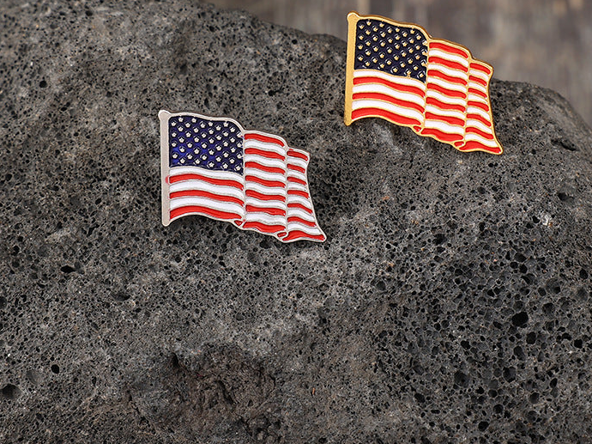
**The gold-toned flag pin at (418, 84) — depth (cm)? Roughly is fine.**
About 18 cm

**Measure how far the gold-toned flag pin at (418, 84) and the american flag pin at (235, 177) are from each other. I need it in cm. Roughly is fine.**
About 3 cm

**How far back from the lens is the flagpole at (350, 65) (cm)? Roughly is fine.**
About 18 cm

